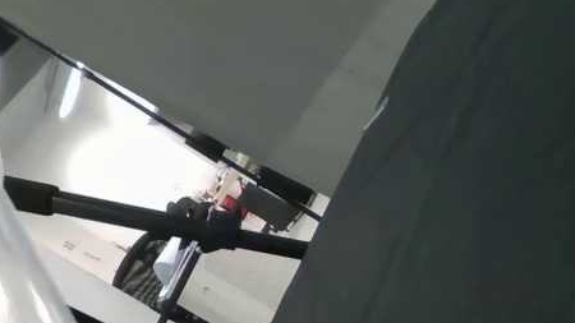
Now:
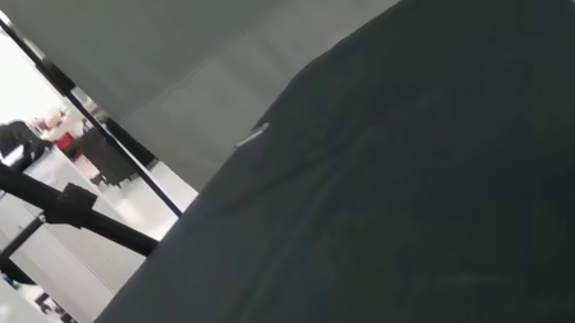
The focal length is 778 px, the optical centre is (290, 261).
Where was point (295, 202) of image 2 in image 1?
[425, 147]
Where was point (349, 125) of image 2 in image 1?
[464, 56]
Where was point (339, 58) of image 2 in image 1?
[443, 6]
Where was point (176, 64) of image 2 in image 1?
[303, 91]
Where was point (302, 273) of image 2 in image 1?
[442, 204]
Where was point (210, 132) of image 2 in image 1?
[352, 145]
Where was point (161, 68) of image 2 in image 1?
[290, 100]
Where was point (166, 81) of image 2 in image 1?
[298, 110]
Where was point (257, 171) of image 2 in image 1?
[386, 140]
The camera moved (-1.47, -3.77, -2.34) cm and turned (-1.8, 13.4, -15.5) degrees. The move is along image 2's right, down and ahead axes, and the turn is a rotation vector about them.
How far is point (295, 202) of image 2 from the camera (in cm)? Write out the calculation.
Match in image 1: (425, 147)
Lens distortion: small
Without the rotation = (425, 147) rotated by (1.8, -13.4, 15.5) degrees = (272, 140)
Shift in y = 140 - 202 = -62 px
Pixels from centre = 140 - 261 = -121 px
Depth = (focal length · move down - pixels from centre · move ahead) / shift = (778 · (-3.77) - (-121) · (-2.34)) / (-62) = (-2933.06 - 283.14) / (-62) = -3216.2 / (-62) = 51.9 cm
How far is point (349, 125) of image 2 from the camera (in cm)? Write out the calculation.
Match in image 1: (464, 56)
Lens distortion: small
Without the rotation = (464, 56) rotated by (1.8, -13.4, 15.5) degrees = (332, 66)
Shift in y = 66 - 125 = -59 px
Pixels from centre = 66 - 261 = -195 px
Depth = (focal length · move down - pixels from centre · move ahead) / shift = (778 · (-3.77) - (-195) · (-2.34)) / (-59) = (-2933.06 - 456.3) / (-59) = -3389.36 / (-59) = 57.4 cm
